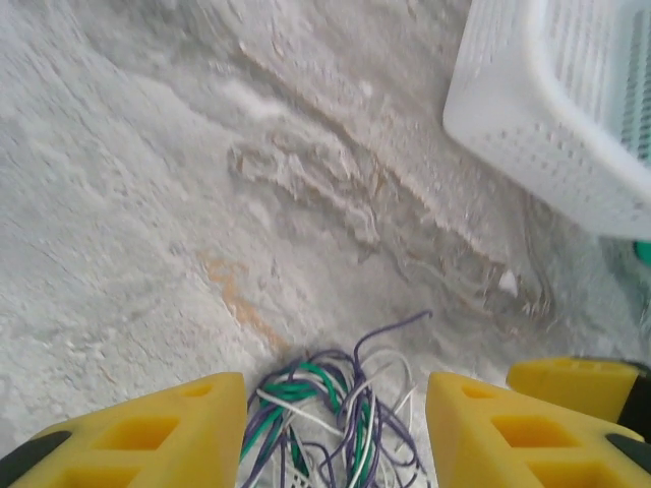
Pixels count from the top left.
Q: For the white basket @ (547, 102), what's the left/right correction for the gripper in millimeters?
A: Probably 98 mm to the right.
Q: Given the gripper's current pointing direction, how far ahead of the fingertips is the white basket in millimeters?
A: Around 126 mm to go.
Q: What up/down adjustment of the end effector, in its own frame, centers it on the white basket in millimeters?
A: Target offset 52 mm up.
